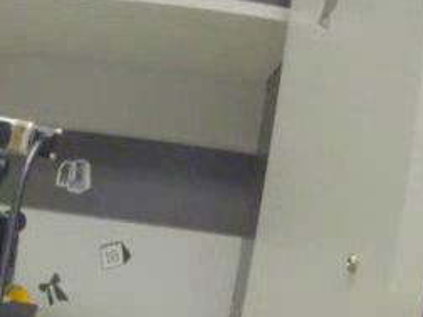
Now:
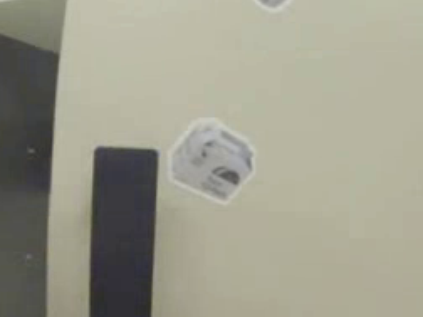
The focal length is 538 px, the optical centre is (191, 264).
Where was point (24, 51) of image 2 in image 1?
out of view
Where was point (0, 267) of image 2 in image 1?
out of view
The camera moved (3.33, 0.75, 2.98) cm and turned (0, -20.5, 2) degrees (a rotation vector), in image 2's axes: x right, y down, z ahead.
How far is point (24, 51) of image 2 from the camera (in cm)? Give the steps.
Match in image 1: out of view, so can't triangulate
Depth: about 61.5 cm
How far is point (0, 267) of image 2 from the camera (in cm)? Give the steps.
Match in image 1: out of view, so can't triangulate
Depth: about 65.5 cm
